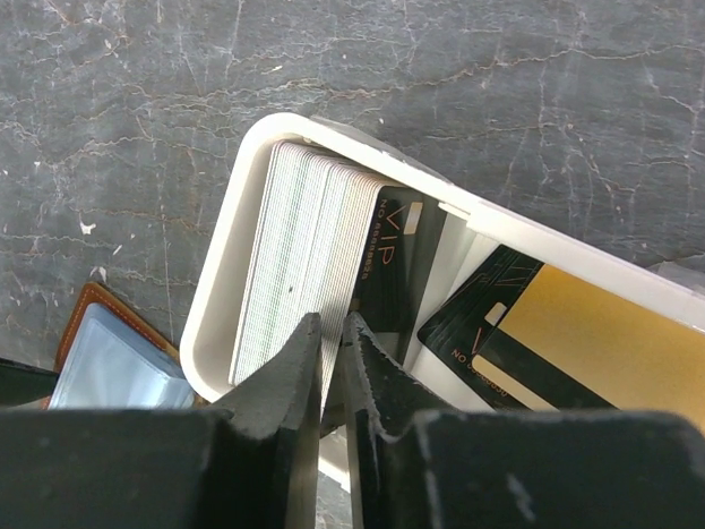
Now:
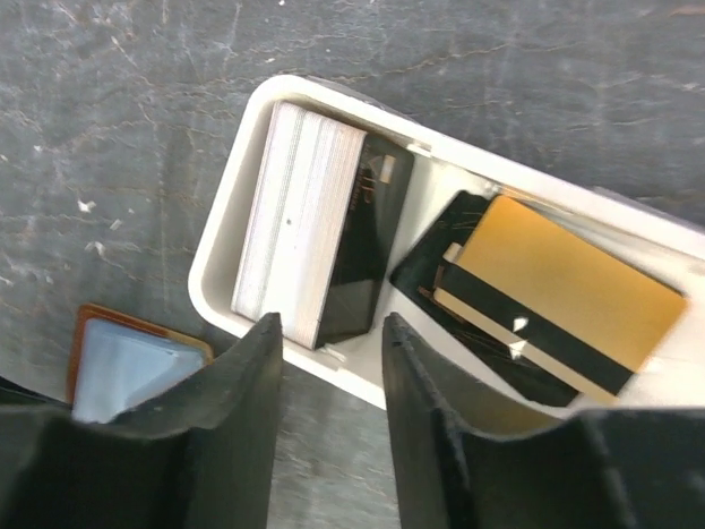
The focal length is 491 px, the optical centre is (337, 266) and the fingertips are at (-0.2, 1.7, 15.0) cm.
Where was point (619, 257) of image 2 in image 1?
out of view
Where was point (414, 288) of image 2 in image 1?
[448, 350]
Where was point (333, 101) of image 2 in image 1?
[342, 148]
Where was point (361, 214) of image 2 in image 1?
[380, 277]
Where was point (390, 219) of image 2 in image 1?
[419, 269]
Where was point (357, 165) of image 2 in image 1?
[370, 223]
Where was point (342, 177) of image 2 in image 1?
[353, 235]
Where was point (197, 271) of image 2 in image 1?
[187, 336]
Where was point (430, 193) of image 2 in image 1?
[469, 240]
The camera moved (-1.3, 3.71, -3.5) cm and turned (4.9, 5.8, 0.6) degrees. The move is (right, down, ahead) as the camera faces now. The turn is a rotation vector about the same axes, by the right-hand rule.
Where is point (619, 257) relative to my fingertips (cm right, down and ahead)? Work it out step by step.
In image 1: out of view, so can't triangulate
Depth ≈ 20.1 cm
Right of the camera ≈ 11.7 cm
Down from the camera ≈ -0.4 cm
Offset = (right, down, depth) − fingertips = (11.7, -0.4, 20.1) − (-0.2, 1.7, 15.0) = (11.9, -2.1, 5.1) cm
Would the fingertips close on that exact spot? no
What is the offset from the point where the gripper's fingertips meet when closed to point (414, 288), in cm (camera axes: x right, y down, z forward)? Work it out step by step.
In image 1: (448, 350)
Lens distortion: small
Corrected for the turn = (448, 350) rotated by (-4.9, -5.8, -0.6) degrees = (399, 391)
Shift in y = 391 − 288 = 103 px
Pixels from centre = 391 − 266 = 125 px
Depth = (focal length × move down − pixels from centre × move ahead) / shift = (491 × 3.71 − 125 × (-3.5)) / 103 = (1821.61 − (-437.5)) / 103 = 2259.11 / 103 = 21.9 cm
Right of the camera = (x − centre x) × depth / focal length = (414 − 337) × 21.9 / 491 = 3.4 cm
Down from the camera = (y − centre y) × depth / focal length = (288 − 266) × 21.9 / 491 = 1.0 cm
Offset = (right, down, depth) − fingertips = (3.4, 1.0, 21.9) − (-0.2, 1.7, 15.0) = (3.6, -0.7, 6.9) cm
Would the fingertips close on that exact spot? no
